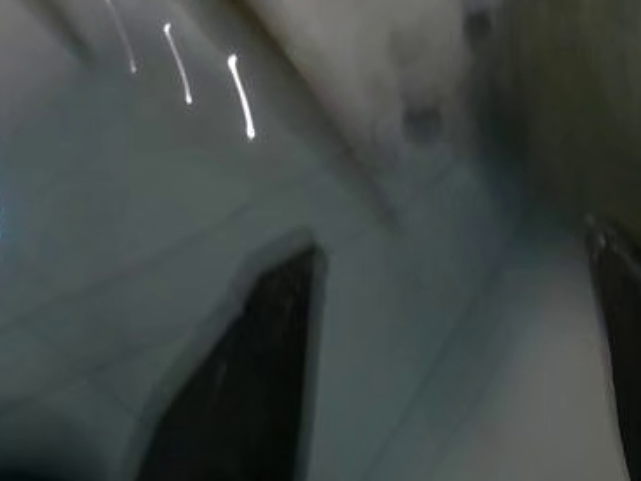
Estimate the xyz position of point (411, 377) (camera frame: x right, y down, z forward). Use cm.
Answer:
(10.6, 15.6, 83.0)

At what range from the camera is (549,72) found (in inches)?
30.73

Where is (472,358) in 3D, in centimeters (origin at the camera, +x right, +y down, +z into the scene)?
(17.5, 13.4, 81.9)

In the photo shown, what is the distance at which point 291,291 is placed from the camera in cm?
9.2

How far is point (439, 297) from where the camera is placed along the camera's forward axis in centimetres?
84.6

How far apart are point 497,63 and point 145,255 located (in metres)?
0.515

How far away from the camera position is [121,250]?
92.5cm

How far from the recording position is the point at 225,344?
0.084 metres

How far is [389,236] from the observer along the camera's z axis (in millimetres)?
881

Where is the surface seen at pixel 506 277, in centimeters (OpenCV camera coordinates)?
(22.1, 4.5, 83.9)

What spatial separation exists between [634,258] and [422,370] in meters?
0.744

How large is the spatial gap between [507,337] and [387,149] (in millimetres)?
286

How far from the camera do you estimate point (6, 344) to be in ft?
2.997

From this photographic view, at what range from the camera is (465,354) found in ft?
2.696

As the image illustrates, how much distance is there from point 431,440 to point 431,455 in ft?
0.053

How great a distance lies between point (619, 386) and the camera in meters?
0.085
